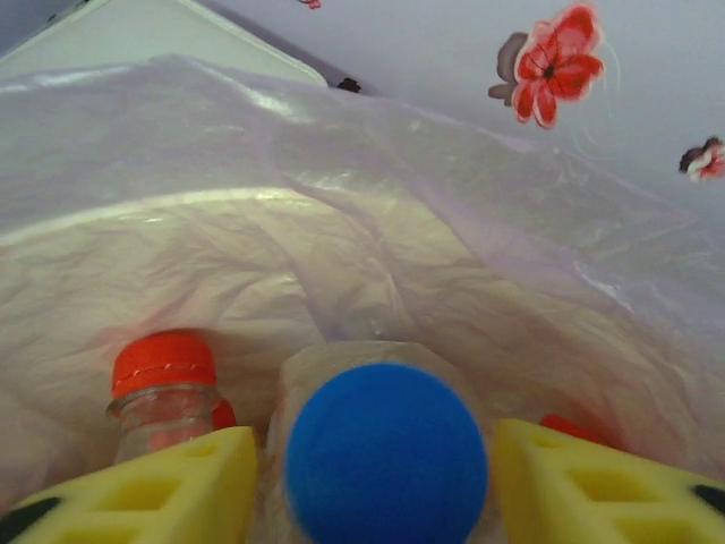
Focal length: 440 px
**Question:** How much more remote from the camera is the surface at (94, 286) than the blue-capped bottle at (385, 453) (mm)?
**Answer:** roughly 27mm

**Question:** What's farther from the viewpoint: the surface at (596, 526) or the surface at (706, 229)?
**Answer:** the surface at (706, 229)

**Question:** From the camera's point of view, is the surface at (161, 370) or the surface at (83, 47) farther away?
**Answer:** the surface at (83, 47)

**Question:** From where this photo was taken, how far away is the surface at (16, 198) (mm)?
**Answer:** roughly 79mm

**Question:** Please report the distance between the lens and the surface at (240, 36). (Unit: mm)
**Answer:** roughly 412mm

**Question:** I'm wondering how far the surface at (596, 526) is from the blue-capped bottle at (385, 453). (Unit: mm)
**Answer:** roughly 34mm

